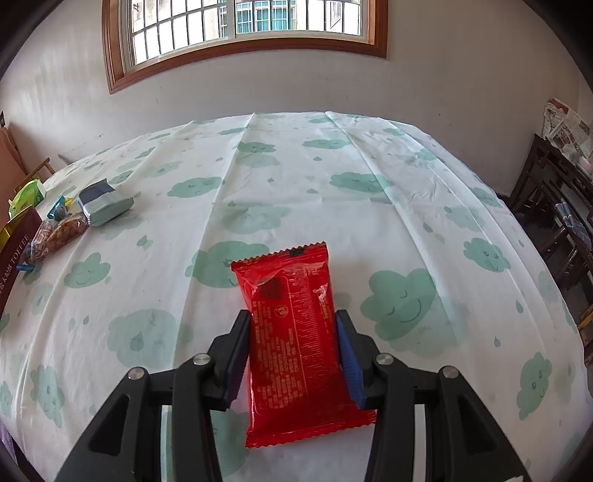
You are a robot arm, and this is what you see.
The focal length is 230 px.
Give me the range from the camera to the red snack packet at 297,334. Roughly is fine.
Approximately 10 cm.
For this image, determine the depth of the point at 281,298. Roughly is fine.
It's roughly 11 cm from the lens.
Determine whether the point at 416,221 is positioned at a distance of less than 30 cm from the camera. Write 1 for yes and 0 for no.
1
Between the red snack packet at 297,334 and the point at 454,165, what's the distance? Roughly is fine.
Roughly 39 cm.
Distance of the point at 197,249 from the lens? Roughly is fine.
About 17 cm from the camera.
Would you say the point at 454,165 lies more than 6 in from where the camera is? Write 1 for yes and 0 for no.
1
